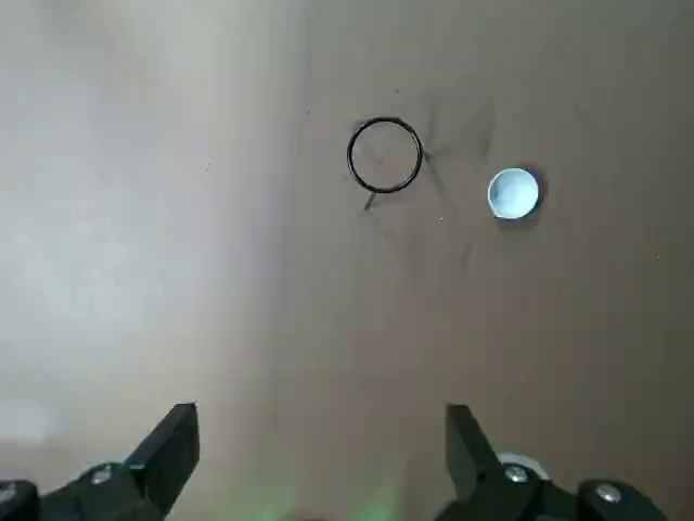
d(pixel 543,383, pixel 604,220) (metres): 0.25
pixel 239,351 z-depth (metres): 0.63
pixel 543,383 depth value (metres): 0.62
deeper of pixel 245,505 and pixel 45,76: pixel 245,505
pixel 620,360 depth from viewpoint (metres): 0.61
pixel 604,220 range from camera (metres): 0.58
